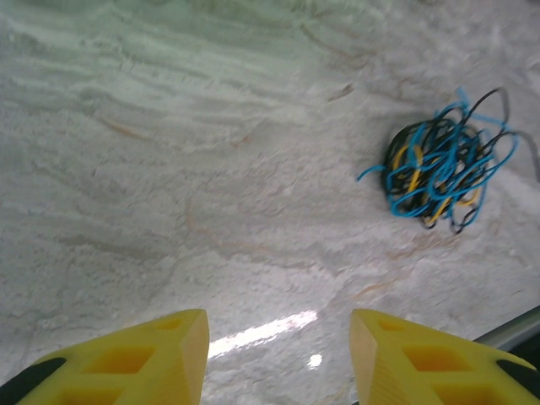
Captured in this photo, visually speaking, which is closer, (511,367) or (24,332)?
(511,367)

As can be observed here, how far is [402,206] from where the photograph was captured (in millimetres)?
223

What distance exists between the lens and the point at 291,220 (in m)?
0.20

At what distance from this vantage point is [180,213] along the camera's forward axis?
6.71 inches

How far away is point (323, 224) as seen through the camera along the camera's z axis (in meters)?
0.20

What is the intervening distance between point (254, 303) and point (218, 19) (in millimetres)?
161

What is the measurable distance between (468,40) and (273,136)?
211 mm

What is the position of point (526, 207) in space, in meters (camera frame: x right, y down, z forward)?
(0.228, 0.004, 0.296)

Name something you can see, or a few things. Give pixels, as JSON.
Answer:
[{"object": "cables", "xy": [443, 169]}]

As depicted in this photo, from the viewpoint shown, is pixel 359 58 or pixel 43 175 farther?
pixel 359 58

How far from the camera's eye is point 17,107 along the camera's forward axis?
145 millimetres

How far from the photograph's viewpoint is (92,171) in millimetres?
155

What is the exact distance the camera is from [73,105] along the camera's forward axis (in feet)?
0.51

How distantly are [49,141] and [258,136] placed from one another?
0.339 feet

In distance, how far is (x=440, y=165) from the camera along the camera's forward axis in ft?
0.66

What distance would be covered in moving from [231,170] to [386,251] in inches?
4.70

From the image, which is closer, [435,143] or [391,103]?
[435,143]

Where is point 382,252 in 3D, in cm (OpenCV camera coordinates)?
(7.3, 3.3, 22.3)
